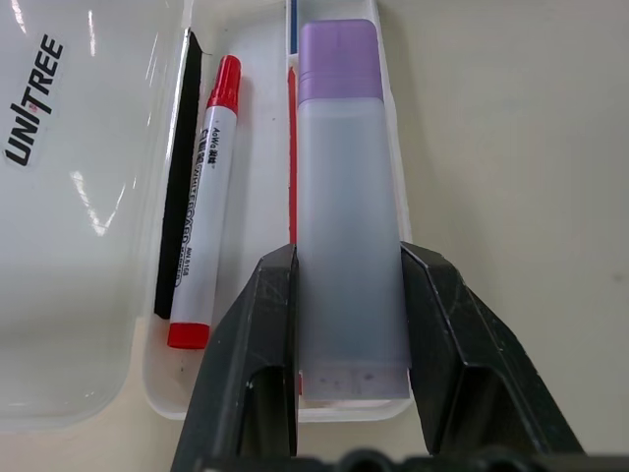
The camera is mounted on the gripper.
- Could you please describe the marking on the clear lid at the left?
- It has a label reading "UNITREE" in bold, dark capital letters.
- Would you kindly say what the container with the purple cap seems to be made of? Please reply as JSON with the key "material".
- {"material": "plastic"}
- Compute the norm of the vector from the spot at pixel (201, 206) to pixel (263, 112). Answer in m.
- about 0.052 m
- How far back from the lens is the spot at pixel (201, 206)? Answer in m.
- about 0.143 m
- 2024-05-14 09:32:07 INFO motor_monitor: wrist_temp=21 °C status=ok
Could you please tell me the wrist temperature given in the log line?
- 21 °C
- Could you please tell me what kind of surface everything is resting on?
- A plain, pale beige surface
